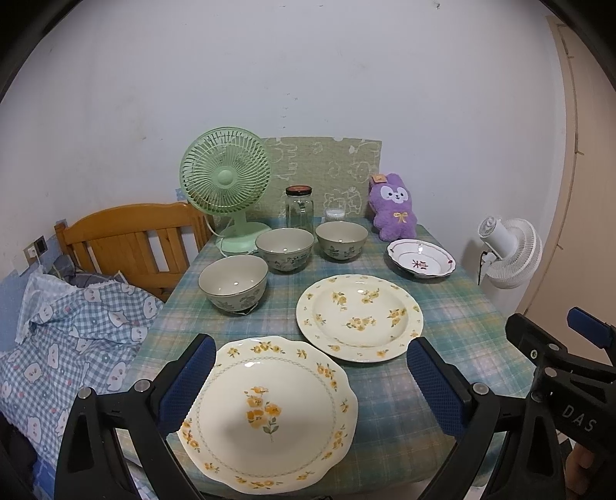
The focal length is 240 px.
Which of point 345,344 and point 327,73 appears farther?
point 327,73

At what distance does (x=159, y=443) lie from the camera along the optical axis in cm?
4.1

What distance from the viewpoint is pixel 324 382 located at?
0.897 feet

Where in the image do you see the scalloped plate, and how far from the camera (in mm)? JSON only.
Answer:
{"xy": [270, 415], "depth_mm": 243}

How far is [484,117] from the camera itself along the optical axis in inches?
22.03

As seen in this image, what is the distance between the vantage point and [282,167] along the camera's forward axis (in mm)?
682

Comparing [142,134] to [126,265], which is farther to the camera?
[126,265]

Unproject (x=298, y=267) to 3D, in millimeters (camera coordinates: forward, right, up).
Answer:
(540, -26, 1)

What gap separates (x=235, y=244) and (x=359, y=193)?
42.2 cm

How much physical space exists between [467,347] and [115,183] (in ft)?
3.793

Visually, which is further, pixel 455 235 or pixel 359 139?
pixel 455 235

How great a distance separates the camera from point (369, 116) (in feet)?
1.966

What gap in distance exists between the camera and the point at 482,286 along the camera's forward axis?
976 mm

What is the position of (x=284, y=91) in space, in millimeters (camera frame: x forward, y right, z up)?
(552, -77, 519)

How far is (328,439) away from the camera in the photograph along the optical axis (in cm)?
20.7

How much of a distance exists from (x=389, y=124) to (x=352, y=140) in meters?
0.134

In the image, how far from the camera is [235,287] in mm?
423

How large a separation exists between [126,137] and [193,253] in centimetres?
53.1
